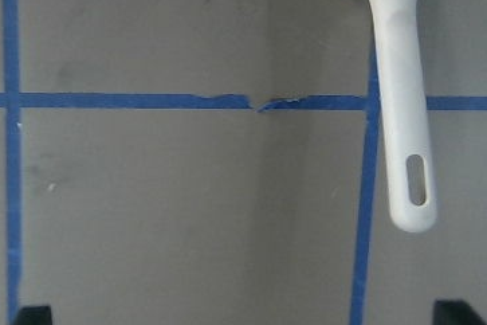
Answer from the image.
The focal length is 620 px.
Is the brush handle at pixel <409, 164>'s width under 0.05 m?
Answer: yes
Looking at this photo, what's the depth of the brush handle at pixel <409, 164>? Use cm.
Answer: The brush handle at pixel <409, 164> sits 36.0 cm from the camera.
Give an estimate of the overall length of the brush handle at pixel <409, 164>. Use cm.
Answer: The span of the brush handle at pixel <409, 164> along its longest direction is 12.8 cm.
